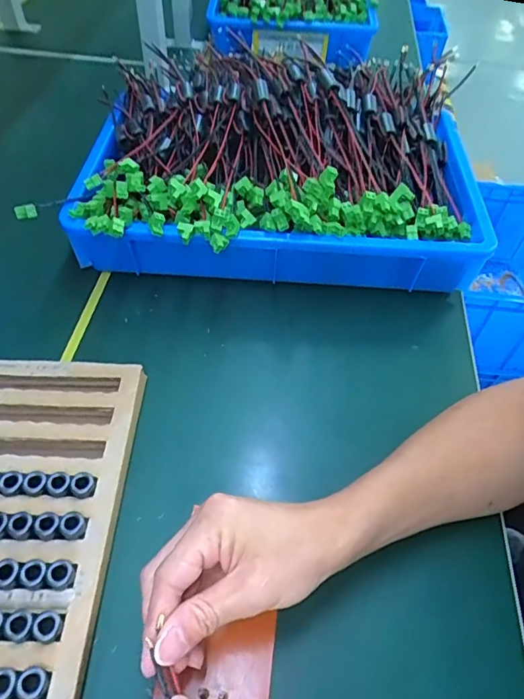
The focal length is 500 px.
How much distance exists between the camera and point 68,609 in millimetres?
329

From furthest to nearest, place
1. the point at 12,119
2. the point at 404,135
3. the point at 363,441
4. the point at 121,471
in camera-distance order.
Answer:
the point at 12,119
the point at 404,135
the point at 363,441
the point at 121,471

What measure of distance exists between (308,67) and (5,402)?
1.526 feet

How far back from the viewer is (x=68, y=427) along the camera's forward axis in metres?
0.410

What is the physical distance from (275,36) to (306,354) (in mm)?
533

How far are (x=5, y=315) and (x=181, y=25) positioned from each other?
605 mm

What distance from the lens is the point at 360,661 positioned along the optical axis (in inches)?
12.87

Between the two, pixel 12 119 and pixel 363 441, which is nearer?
pixel 363 441

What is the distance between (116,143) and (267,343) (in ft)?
0.957

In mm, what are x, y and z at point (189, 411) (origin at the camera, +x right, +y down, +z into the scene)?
(-65, 56, 450)

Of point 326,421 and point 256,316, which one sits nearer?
point 326,421

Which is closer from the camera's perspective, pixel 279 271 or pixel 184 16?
pixel 279 271

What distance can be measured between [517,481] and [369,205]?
0.889 feet

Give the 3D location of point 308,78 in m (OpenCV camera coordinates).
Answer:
(0.049, -0.287, 0.531)

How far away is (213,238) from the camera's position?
1.543 feet

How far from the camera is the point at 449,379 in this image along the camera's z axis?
0.491 m

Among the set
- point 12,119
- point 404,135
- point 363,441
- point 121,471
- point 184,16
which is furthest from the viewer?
point 184,16

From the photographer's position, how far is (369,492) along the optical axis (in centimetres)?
34.1

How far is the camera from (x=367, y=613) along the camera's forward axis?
0.337 m

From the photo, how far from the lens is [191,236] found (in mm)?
475

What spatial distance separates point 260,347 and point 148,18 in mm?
518

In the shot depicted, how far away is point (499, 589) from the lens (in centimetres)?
35.3

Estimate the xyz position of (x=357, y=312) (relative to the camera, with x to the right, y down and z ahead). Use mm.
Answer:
(100, -39, 522)
